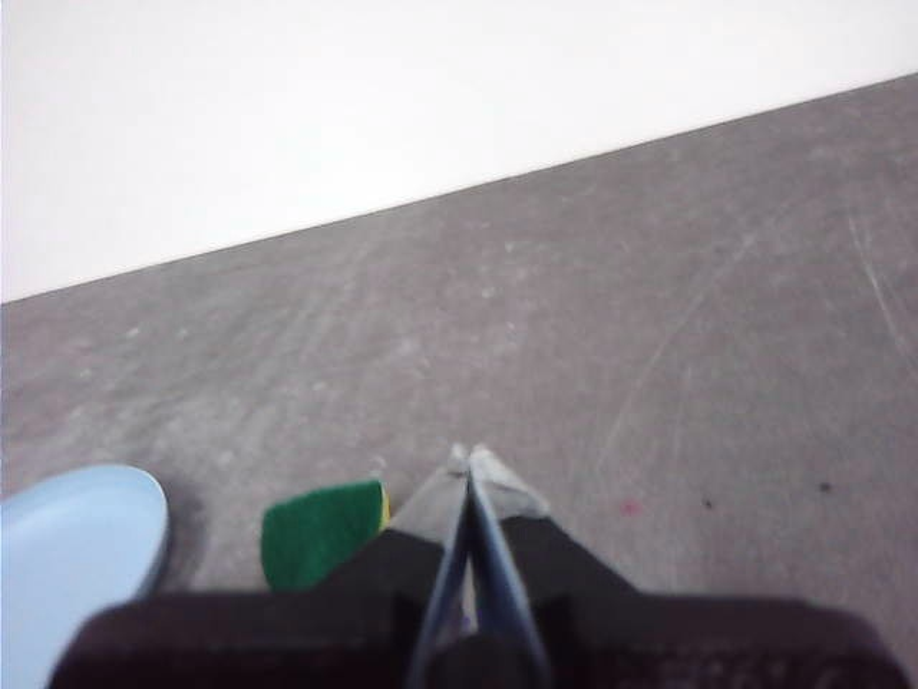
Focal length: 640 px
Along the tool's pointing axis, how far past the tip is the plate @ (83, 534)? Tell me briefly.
9.3 inches or so.
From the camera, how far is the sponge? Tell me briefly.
Depth: 12.8 inches.
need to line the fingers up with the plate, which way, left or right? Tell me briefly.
Hmm, left.
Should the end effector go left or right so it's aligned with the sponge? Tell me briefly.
Left, I think.
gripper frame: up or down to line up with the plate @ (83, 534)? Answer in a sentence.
Move down.
